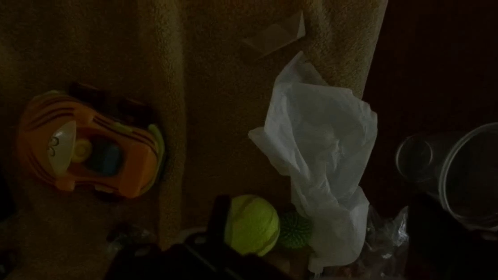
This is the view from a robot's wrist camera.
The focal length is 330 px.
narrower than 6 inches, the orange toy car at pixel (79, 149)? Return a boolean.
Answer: True
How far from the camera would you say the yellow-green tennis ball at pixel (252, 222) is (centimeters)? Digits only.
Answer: 29.9
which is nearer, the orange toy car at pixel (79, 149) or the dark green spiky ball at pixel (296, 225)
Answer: orange toy car
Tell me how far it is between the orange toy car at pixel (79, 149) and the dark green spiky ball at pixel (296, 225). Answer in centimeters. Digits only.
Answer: 21.0
